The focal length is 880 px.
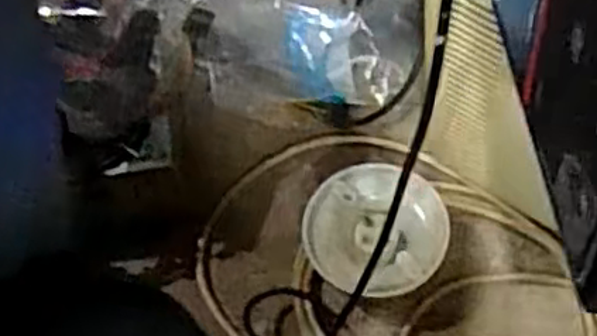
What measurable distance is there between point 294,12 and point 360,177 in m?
0.142

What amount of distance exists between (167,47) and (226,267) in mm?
176

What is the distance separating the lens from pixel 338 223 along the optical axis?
26.04 inches

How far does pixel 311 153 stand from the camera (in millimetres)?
747

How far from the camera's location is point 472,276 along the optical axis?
0.671 metres

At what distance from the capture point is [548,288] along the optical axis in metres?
0.657

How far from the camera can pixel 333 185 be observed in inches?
26.44

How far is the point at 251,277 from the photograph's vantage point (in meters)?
0.698

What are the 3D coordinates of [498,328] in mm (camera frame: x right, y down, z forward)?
(151, 121, 645)

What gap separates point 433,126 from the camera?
67.8 cm

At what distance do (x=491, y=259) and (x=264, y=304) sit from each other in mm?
182

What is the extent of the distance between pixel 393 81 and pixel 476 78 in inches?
5.61

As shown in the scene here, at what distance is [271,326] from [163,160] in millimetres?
152

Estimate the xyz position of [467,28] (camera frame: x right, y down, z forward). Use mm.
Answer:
(108, -89, 552)

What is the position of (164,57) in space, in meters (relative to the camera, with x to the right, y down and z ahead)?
(-0.099, -0.082, 0.675)

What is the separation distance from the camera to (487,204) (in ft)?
2.268

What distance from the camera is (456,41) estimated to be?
1.879 ft
